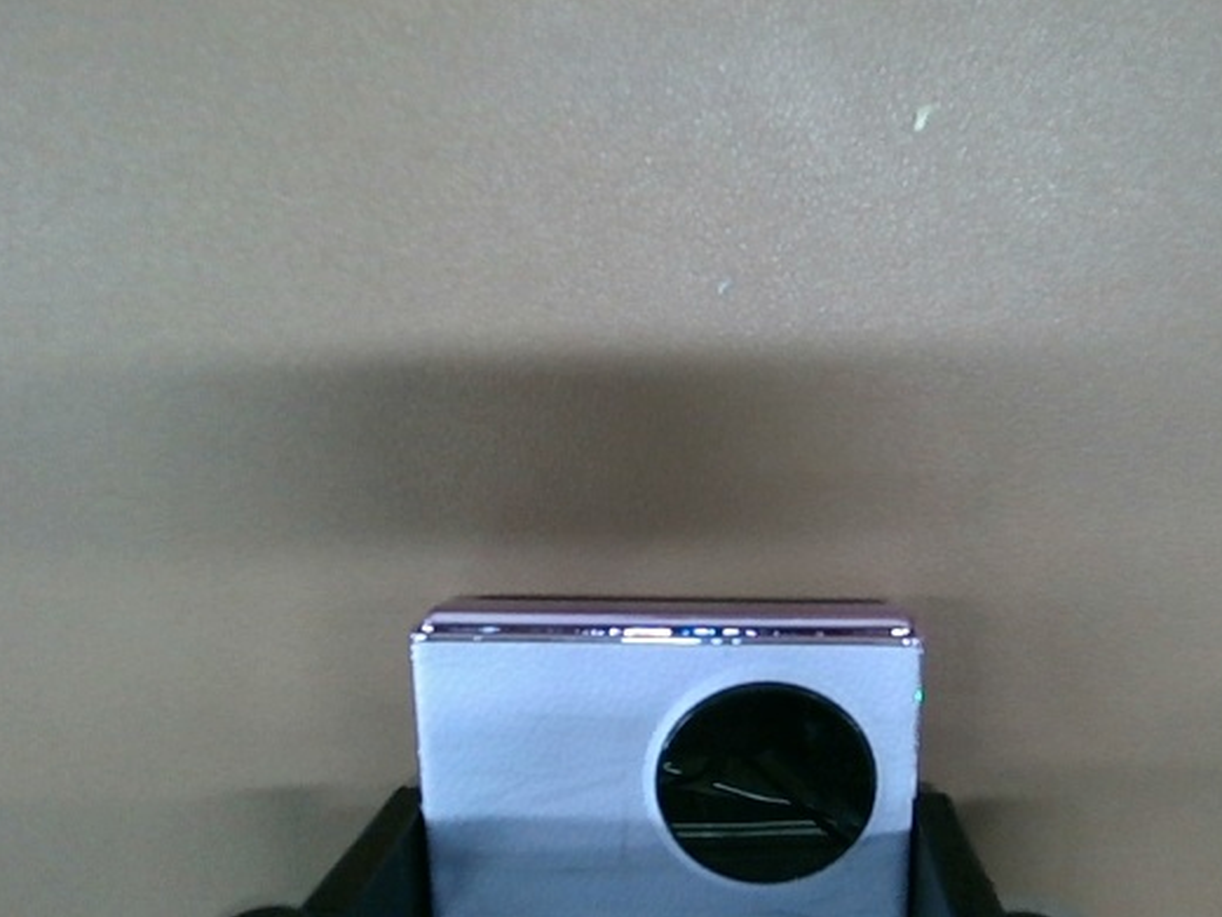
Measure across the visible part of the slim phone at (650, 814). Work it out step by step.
True size ≈ 7.0 cm
Endpoints: (425, 812), (911, 818)
Apparent size = √((911 − 425)² + (818 − 812)²) = 486 px
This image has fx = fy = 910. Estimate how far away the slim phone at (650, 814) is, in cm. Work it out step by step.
Distance from the camera = focal length × true size ÷ apparent size = 910 × 7.0 ÷ 486 = 13.1 cm
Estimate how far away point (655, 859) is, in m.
0.132
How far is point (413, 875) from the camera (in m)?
0.138
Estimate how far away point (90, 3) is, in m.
0.125
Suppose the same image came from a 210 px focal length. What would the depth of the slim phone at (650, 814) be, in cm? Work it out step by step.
Distance from the camera = focal length × true size ÷ apparent size = 210 × 7.0 ÷ 486 = 3.0 cm
